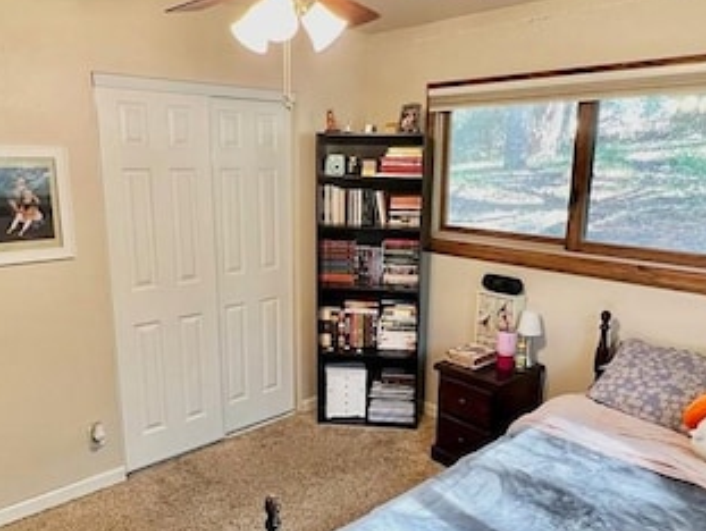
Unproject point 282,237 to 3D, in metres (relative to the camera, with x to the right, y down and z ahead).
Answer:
(-0.44, -0.16, 3.57)

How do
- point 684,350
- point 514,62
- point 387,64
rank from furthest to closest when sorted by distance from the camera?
point 387,64 → point 514,62 → point 684,350

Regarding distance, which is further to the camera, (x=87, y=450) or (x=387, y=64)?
(x=387, y=64)

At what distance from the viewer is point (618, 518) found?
5.88ft

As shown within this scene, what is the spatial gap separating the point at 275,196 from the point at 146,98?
915 mm

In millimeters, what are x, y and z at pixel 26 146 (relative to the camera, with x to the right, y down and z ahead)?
(-1408, -503, 2507)

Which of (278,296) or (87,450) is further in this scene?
(278,296)

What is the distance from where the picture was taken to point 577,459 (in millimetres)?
2148

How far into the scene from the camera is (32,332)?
8.54ft

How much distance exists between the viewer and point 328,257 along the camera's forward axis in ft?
11.8

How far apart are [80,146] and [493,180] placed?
7.25 feet

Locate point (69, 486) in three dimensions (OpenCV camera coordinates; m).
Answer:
(-1.40, 1.09, 2.78)

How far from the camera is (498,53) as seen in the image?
3.20 metres

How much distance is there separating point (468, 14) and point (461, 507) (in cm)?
262

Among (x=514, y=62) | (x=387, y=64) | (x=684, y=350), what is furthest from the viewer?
(x=387, y=64)

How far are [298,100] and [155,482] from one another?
230 centimetres

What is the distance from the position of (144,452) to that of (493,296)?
2124 mm

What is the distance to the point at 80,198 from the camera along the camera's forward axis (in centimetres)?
270

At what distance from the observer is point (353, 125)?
390 cm

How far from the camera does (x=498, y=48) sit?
126 inches

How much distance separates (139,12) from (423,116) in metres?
1.65

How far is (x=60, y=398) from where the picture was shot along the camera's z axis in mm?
2717

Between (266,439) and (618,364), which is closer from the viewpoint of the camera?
(618,364)
